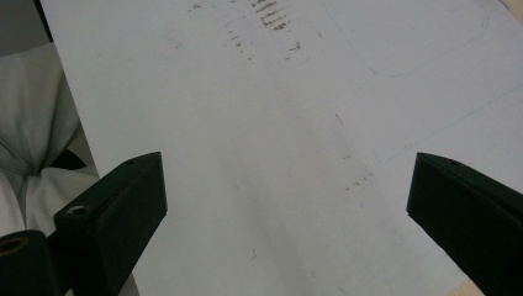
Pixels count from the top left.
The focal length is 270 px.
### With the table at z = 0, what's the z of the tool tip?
14.4cm

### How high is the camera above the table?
25.2cm

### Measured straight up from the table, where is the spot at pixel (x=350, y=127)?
0.0cm

